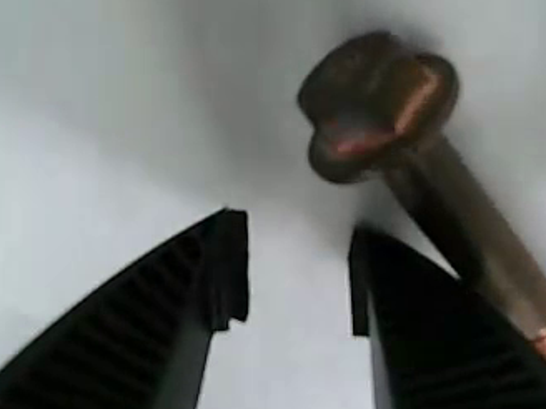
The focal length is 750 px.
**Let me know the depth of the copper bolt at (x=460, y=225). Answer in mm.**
111 millimetres

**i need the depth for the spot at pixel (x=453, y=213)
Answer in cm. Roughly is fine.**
11 centimetres

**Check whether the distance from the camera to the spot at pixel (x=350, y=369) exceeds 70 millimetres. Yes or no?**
Yes

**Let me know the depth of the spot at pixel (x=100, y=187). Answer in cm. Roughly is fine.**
15 centimetres

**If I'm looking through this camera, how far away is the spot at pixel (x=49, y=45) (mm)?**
125 millimetres

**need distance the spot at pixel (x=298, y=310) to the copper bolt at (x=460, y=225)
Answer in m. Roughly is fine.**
0.05 metres

